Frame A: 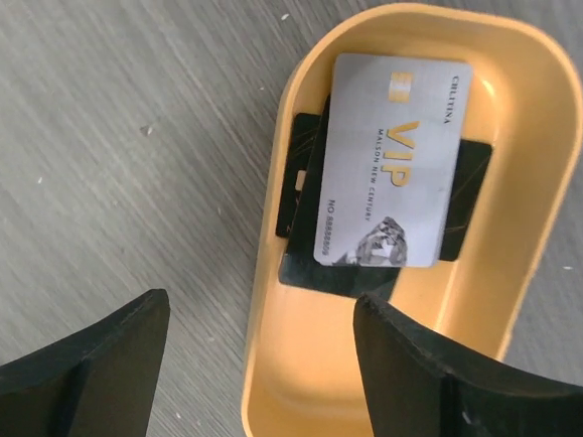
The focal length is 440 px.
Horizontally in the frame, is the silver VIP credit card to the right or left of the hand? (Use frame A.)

Right.

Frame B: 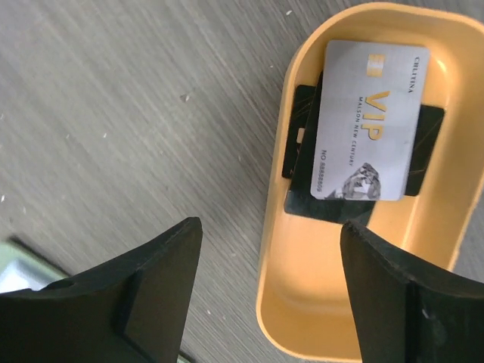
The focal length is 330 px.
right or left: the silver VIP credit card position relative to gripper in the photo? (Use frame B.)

Right.

